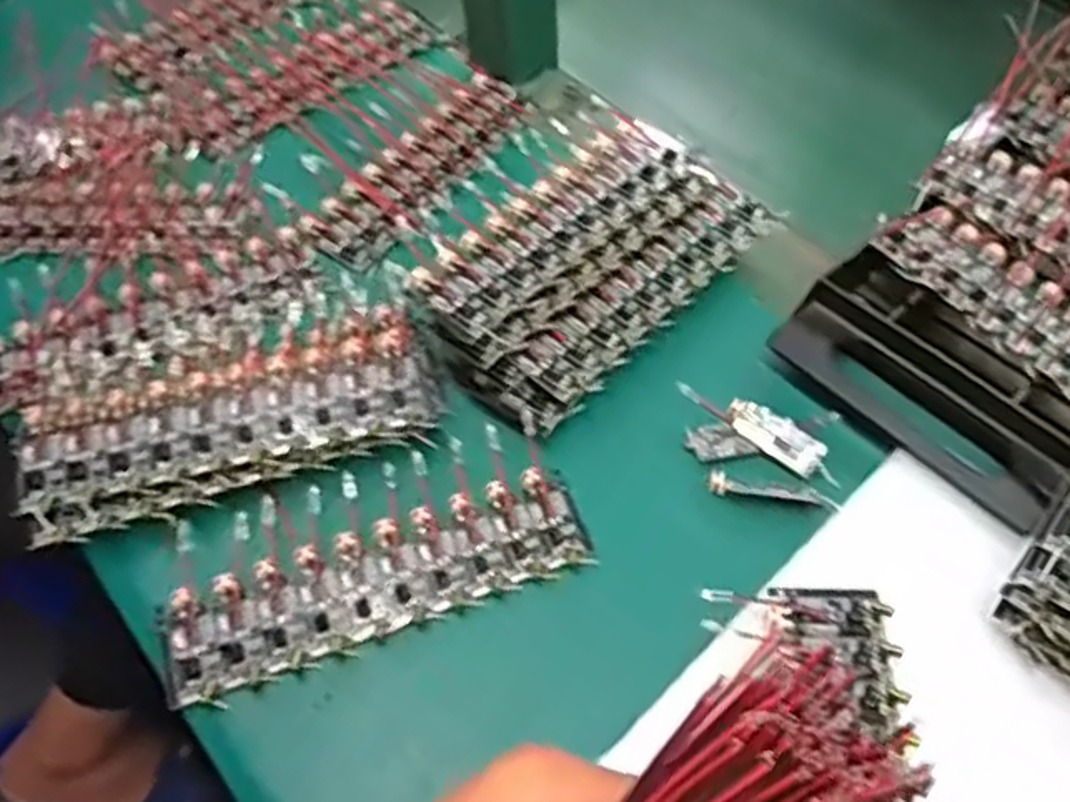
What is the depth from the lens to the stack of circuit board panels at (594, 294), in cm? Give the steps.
Opposite edges: (457, 380), (700, 159)
Actual span across the view ≈ 15.4 cm
Apparent span = √((700 − 457)² + (380 − 159)²) = 328 px
Focal length ≈ 960 px
Depth = focal length × actual span / apparent span = 960 × 15.4 / 328 = 45.1 cm
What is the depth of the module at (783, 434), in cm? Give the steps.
Opposite edges: (728, 406), (824, 468)
Actual span across the view ≈ 4.9 cm
Apparent span = √((824 − 728)² + (468 − 406)²) = 114 px
Depth = focal length × actual span / apparent span = 960 × 4.9 / 114 = 41.3 cm
